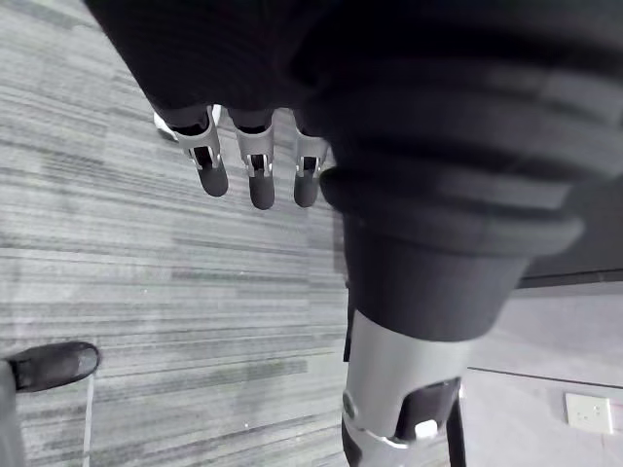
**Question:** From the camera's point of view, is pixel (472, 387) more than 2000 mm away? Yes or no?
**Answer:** No

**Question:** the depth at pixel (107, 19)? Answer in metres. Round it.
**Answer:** Around 0.06 m

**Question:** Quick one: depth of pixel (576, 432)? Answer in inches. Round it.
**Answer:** Around 30 in

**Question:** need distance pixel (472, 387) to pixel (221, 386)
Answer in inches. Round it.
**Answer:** Around 33 in

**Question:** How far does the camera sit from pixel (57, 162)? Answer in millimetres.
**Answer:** Around 554 mm

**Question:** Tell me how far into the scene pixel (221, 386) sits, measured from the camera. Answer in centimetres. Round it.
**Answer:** Around 65 cm

